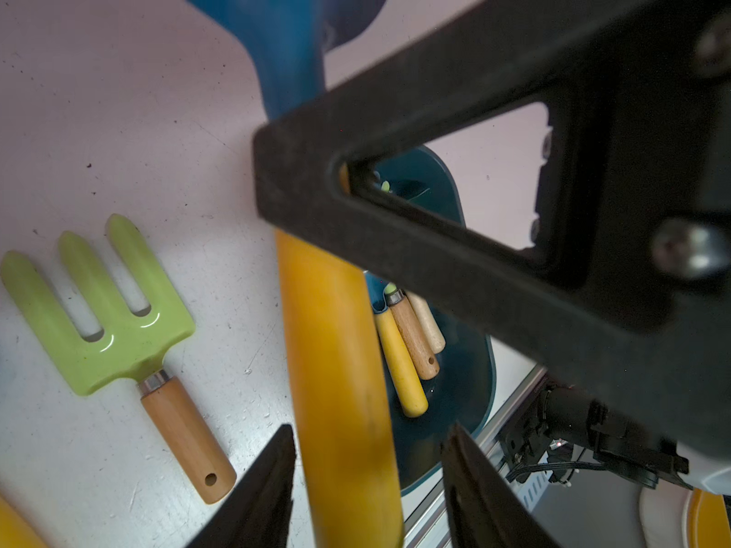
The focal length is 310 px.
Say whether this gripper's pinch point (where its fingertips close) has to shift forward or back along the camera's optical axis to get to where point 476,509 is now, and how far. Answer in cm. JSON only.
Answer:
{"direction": "back", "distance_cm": 2.7}

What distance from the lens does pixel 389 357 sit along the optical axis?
28.1 cm

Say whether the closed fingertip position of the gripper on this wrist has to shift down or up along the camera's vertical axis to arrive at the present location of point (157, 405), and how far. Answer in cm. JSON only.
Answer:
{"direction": "down", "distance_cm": 2.8}

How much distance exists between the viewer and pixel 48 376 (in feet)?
0.604

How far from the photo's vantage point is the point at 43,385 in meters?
0.182

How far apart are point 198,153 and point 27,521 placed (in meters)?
0.231

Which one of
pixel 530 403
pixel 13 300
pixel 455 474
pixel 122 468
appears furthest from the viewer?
pixel 530 403

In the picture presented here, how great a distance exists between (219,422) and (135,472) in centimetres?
5.3

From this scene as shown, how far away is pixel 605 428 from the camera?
0.324 m

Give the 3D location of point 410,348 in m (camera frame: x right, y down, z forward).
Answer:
(0.042, 0.065, 0.289)

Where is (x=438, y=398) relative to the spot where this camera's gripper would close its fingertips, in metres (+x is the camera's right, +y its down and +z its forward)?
(0.070, 0.064, 0.202)

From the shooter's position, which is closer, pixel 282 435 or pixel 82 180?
pixel 282 435

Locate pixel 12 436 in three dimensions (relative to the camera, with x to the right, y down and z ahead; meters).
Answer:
(-0.198, 0.085, 0.175)

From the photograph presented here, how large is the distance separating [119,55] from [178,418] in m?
0.232

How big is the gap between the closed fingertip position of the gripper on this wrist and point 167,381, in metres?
0.168

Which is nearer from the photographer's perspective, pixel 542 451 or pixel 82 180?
pixel 82 180

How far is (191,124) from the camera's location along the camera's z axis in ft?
0.751

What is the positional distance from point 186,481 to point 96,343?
106 millimetres

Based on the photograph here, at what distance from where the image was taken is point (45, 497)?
0.180 meters

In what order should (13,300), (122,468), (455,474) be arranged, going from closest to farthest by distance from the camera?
(455,474)
(13,300)
(122,468)

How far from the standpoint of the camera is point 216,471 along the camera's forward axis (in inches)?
8.04

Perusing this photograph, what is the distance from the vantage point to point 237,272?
0.239 m

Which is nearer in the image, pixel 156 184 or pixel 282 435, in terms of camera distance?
pixel 282 435

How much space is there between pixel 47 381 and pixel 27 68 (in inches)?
6.96

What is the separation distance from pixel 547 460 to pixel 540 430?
48mm

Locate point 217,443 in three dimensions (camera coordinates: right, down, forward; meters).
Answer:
(-0.108, 0.116, 0.227)

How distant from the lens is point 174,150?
22.2 cm
